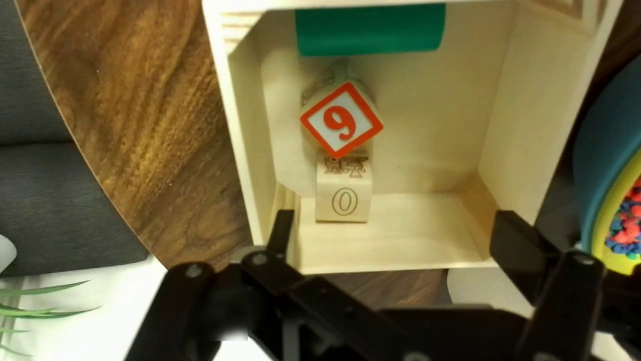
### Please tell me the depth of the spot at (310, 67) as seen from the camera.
189 mm

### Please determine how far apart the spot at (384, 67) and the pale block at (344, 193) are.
69 mm

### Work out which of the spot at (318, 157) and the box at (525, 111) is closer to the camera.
the box at (525, 111)

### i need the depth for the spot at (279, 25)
177 mm

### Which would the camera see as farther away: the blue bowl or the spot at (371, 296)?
the spot at (371, 296)

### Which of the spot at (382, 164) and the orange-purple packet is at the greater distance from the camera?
I'd need a view that shows the orange-purple packet, and this one doesn't.

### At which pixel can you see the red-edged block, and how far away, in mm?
(341, 121), 173 mm

